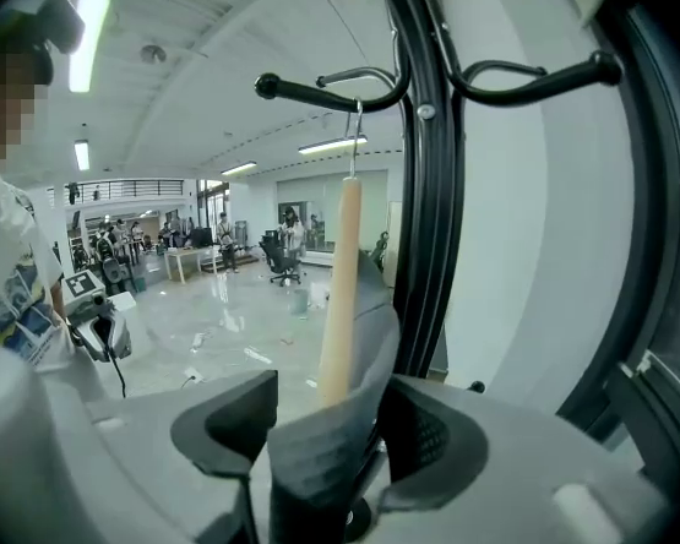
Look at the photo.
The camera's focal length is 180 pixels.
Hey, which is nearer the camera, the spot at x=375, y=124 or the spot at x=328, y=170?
the spot at x=375, y=124
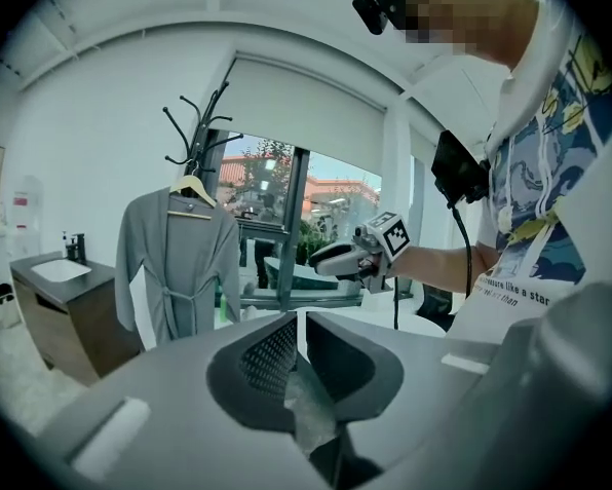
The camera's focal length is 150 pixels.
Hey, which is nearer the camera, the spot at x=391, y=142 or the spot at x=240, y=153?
the spot at x=240, y=153
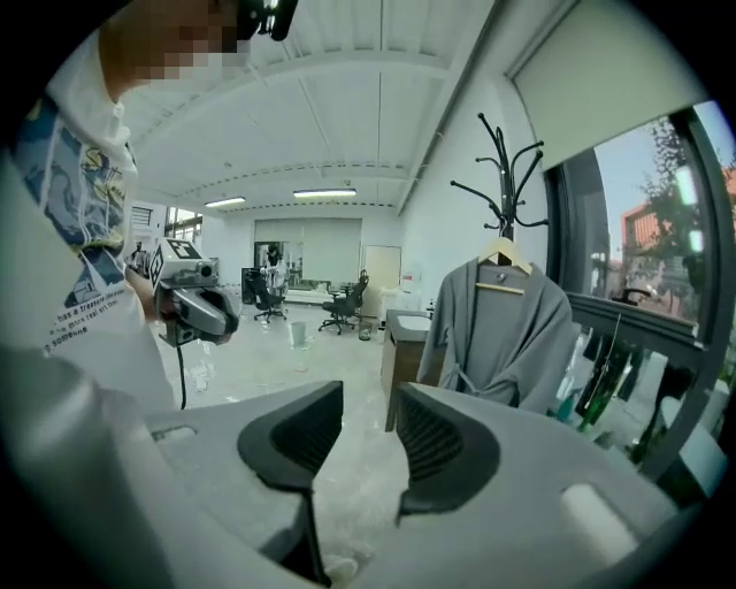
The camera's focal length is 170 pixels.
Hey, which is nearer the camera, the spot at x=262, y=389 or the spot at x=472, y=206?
the spot at x=472, y=206
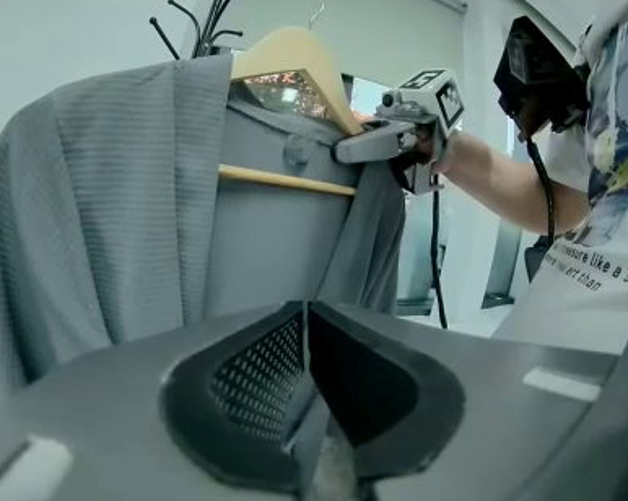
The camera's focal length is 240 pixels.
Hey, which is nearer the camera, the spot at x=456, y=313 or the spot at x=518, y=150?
the spot at x=456, y=313
